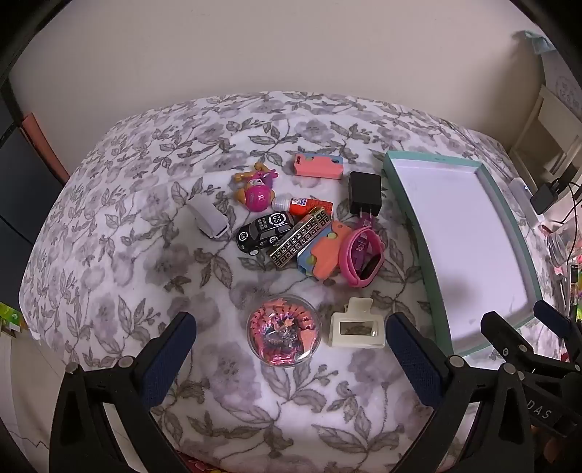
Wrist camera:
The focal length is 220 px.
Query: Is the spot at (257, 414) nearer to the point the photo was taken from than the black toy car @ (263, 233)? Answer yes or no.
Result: Yes
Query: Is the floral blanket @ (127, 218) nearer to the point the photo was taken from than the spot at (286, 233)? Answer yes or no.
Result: No
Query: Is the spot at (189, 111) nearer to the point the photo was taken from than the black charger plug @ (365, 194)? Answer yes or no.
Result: No
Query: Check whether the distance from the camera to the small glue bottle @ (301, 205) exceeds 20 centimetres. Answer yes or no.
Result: Yes
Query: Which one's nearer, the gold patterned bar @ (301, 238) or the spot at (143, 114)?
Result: The gold patterned bar @ (301, 238)
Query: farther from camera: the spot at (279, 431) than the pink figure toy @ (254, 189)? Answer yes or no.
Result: No
